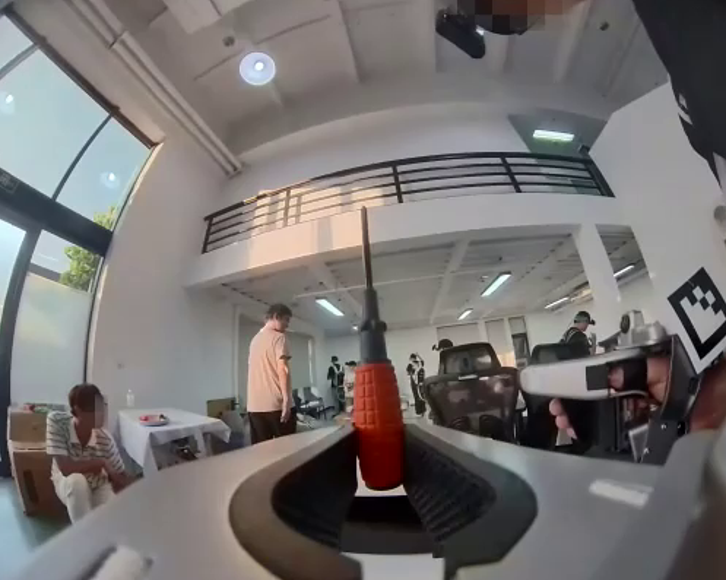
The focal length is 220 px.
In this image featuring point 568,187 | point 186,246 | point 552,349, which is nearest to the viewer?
point 552,349

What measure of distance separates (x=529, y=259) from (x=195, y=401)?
20.067ft

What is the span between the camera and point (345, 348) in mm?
6976

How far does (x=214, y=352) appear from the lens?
10.786 ft

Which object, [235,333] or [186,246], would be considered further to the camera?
[235,333]

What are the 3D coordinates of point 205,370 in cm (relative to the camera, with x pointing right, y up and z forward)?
(-257.3, -121.5, 302.6)

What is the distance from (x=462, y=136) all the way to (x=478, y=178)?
108.0 centimetres

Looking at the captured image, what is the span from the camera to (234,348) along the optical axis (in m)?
3.733

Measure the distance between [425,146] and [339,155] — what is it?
53.76 inches

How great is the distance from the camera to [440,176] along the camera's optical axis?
2.792m

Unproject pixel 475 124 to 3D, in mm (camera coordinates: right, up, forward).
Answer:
(1863, 2944, 3158)

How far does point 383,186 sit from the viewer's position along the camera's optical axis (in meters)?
2.843

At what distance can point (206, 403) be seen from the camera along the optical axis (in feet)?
9.415

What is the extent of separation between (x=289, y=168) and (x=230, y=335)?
312.3 cm

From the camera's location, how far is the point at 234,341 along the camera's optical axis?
3.771 metres

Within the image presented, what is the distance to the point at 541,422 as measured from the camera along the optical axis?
998 mm

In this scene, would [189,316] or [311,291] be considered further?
[311,291]
